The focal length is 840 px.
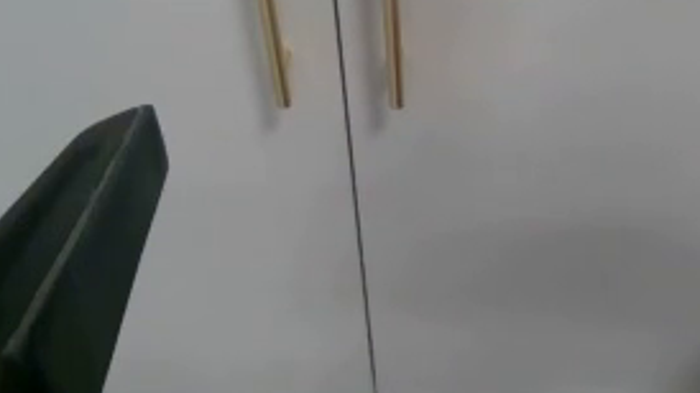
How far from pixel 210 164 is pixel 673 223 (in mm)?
405

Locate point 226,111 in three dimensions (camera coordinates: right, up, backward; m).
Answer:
(-0.094, 0.066, -0.651)

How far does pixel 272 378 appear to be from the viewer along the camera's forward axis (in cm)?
93.6

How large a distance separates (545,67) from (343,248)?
0.862 feet

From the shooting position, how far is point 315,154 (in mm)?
680

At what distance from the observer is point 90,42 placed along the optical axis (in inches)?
23.89

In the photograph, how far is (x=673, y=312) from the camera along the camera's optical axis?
819 mm

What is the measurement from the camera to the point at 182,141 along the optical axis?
67.4 centimetres

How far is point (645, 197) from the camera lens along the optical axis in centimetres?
70.0

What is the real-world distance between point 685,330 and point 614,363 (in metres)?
0.09

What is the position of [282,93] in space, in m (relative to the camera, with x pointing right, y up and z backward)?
(-0.047, 0.074, -0.601)

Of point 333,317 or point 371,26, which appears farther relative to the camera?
point 333,317

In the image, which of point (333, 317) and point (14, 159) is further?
point (333, 317)

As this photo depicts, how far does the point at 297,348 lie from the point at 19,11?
0.45m

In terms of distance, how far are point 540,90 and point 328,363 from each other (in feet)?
1.39

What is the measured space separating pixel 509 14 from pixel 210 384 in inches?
22.36

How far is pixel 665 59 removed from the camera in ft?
1.94

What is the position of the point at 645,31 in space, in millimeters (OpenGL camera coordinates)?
(211, 117, -576)

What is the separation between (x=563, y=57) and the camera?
59.6 cm

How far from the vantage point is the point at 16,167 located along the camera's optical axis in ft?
2.31

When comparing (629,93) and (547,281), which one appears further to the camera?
(547,281)
